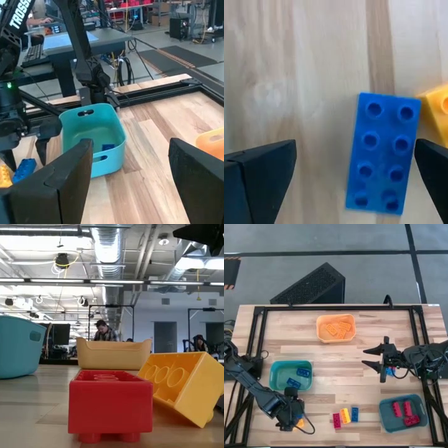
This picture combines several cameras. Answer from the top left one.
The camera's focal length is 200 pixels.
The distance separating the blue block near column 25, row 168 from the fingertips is 397 millimetres.
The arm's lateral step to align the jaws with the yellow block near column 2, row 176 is 260 millimetres to the left.
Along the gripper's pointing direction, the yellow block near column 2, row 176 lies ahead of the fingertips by 277 millimetres.
